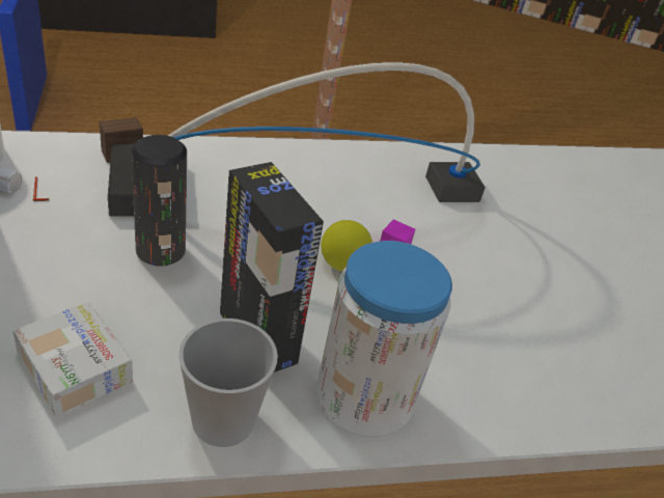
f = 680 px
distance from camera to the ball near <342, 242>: 0.718 m
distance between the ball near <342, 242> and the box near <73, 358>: 0.292 m
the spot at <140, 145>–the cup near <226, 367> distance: 0.231 m
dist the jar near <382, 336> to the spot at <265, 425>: 0.149 m
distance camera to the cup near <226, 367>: 0.582 m
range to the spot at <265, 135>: 2.330 m
